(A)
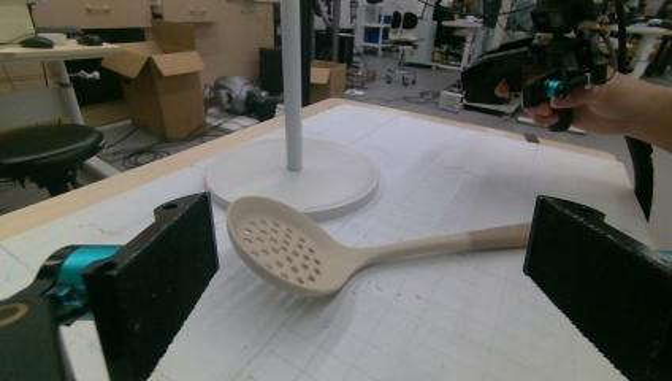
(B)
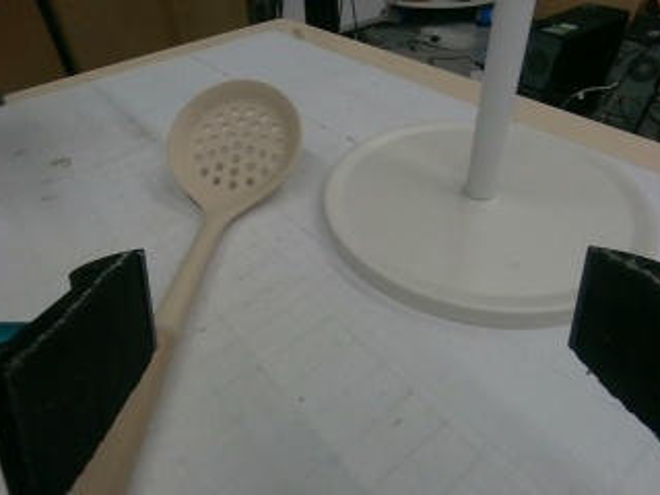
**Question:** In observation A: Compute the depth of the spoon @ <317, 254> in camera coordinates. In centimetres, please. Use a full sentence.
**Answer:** The distance between the lens and the spoon @ <317, 254> is 28.4cm.

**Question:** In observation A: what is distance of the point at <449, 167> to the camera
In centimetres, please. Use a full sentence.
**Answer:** Along the camera's viewing axis, the point at <449, 167> is 48.3cm out.

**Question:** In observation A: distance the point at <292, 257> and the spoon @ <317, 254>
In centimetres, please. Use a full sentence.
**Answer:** From the point at <292, 257> to the spoon @ <317, 254> it is 3.2cm.

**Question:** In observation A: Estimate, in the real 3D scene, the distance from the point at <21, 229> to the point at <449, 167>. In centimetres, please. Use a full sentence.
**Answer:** Taking depth into account, the point at <21, 229> and the point at <449, 167> are 48.3cm apart.

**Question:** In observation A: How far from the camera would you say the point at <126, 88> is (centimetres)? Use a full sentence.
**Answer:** The point at <126, 88> is at a depth of 218.9cm.

